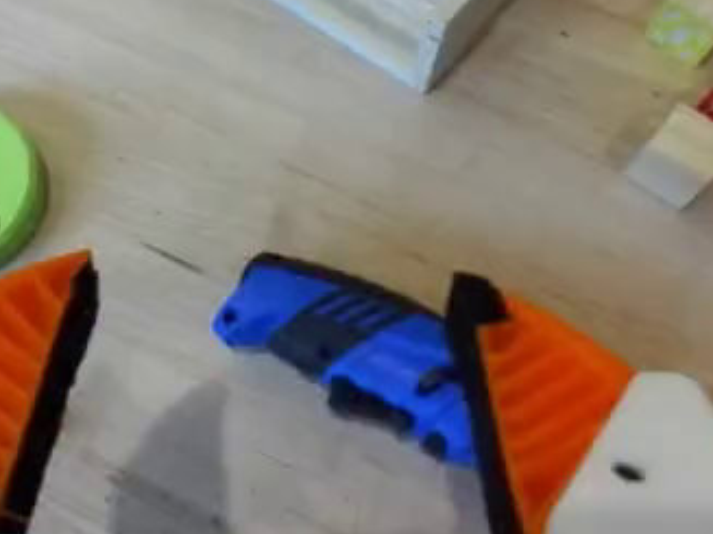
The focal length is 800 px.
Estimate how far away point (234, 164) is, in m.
0.381
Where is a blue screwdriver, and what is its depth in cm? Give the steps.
Pixel: (352, 352)
Opposite edges: (337, 408), (393, 293)
Span in the image = √((393 − 337)² + (408 − 293)²) = 128 px
True span ≈ 5.1 cm
Distance = focal length × true span / span in the image = 800 × 5.1 / 128 = 31.9 cm
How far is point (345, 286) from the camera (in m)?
0.321
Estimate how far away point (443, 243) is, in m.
0.364
